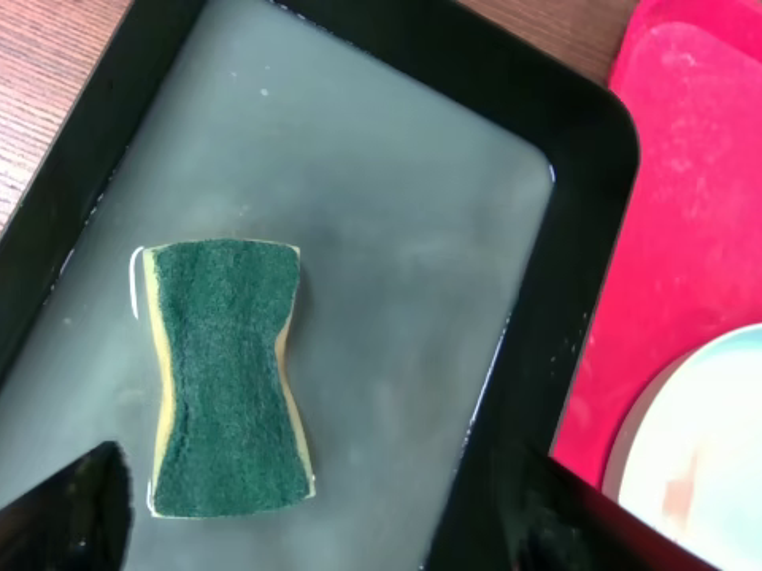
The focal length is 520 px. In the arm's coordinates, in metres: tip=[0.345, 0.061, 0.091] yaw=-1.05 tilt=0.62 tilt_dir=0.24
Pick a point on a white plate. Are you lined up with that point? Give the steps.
White plate: pixel (716, 459)
Going straight down, the gripper lands at: (267, 420)
Offset right in the image: about 0.209 m
Offset up in the image: about -0.024 m
Image right, in the arm's axes = (cos(yaw), sin(yaw)) = (cos(-1.05), sin(-1.05)) = (0.498, -0.867)
Image up, in the arm's axes = (-sin(yaw), cos(yaw)) = (0.867, 0.498)
Move = offset right * image right + offset up * image up = 0.209 * (0.498, -0.867) + (-0.024) * (0.867, 0.498) = (0.083, -0.193) m
Target = tip + move = (0.345, 0.061) + (0.083, -0.193) = (0.428, -0.132) m
Distance to move = sqrt(0.083^2 + (-0.193)^2) = 0.210 m
Lined up (within 0.02 m)? 0.210 >= 0.02, so no
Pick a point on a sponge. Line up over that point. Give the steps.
Sponge: pixel (232, 470)
Going straight down, the gripper lands at: (267, 420)
Offset right in the image: about -0.011 m
Offset up in the image: about -0.015 m
Image right, in the arm's axes = (cos(yaw), sin(yaw)) = (cos(-1.05), sin(-1.05)) = (0.498, -0.867)
Image up, in the arm's axes = (-sin(yaw), cos(yaw)) = (0.867, 0.498)
Move = offset right * image right + offset up * image up = -0.011 * (0.498, -0.867) + (-0.015) * (0.867, 0.498) = (-0.018, 0.002) m
Target = tip + move = (0.345, 0.061) + (-0.018, 0.002) = (0.327, 0.063) m
Distance to move = sqrt((-0.018)^2 + 0.002^2) = 0.018 m
Lined up before moving (within 0.02 m)? 0.018 < 0.02, so yes
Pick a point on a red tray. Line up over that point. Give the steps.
Red tray: pixel (716, 270)
Going straight down, the gripper lands at: (267, 420)
Offset right in the image: about 0.221 m
Offset up in the image: about 0.065 m
Image right, in the arm's axes = (cos(yaw), sin(yaw)) = (cos(-1.05), sin(-1.05)) = (0.498, -0.867)
Image up, in the arm's axes = (-sin(yaw), cos(yaw)) = (0.867, 0.498)
Move = offset right * image right + offset up * image up = 0.221 * (0.498, -0.867) + 0.065 * (0.867, 0.498) = (0.166, -0.159) m
Target = tip + move = (0.345, 0.061) + (0.166, -0.159) = (0.511, -0.098) m
Distance to move = sqrt(0.166^2 + (-0.159)^2) = 0.230 m
Lined up before moving (within 0.02 m)? 0.230 >= 0.02, so no
